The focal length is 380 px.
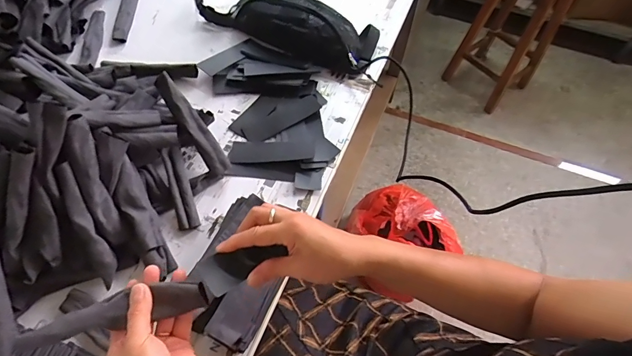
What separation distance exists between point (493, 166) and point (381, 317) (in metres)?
1.206

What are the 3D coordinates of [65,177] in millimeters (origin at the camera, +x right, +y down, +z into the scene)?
(-326, -1, 496)

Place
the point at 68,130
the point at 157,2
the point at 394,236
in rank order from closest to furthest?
the point at 68,130
the point at 157,2
the point at 394,236

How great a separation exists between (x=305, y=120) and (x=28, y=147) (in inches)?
16.37

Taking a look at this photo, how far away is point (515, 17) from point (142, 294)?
213.1cm

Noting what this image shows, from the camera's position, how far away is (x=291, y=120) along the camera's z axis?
2.388 feet

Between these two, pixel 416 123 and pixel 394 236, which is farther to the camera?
pixel 416 123

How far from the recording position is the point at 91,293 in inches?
21.45

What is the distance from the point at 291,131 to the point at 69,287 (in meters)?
0.419

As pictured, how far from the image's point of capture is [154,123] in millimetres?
584

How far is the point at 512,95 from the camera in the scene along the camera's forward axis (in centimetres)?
182.6

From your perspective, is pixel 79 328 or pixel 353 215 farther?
pixel 353 215

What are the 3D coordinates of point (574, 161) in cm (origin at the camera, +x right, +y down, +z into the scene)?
(111.6, -7.3, 164.4)

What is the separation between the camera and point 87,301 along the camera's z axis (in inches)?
21.07

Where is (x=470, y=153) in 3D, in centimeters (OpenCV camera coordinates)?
(66.7, -10.4, 164.3)

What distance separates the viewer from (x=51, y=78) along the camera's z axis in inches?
23.05

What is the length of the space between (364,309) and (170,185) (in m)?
0.396

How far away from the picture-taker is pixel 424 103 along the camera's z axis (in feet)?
5.880

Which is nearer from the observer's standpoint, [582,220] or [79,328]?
[79,328]

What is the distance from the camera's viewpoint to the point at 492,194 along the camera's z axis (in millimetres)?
1550

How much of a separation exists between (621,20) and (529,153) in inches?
33.92

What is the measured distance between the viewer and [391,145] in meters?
1.680

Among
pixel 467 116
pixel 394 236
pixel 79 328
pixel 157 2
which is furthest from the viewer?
pixel 467 116
